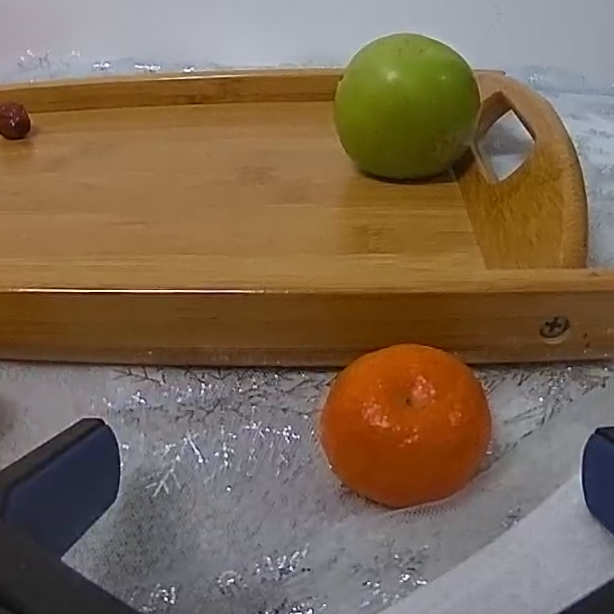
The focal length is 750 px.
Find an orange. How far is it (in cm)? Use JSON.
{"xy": [403, 429], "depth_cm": 15.0}
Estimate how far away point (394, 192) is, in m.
0.288
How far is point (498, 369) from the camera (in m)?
0.198
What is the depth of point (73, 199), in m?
0.290
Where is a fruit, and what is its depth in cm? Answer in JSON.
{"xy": [403, 98], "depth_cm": 27.8}
